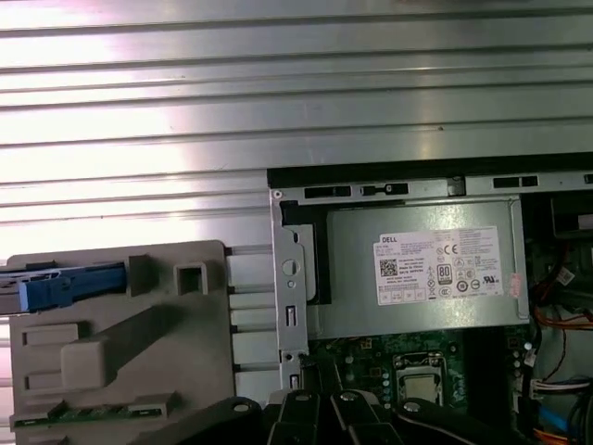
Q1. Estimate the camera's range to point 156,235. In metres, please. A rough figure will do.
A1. 0.37

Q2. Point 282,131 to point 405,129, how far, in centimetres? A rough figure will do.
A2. 13

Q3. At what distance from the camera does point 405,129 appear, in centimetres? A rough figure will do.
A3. 39

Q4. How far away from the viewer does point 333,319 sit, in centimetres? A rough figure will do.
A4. 22

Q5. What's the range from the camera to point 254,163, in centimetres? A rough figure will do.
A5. 38

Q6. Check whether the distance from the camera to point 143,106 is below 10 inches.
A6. no

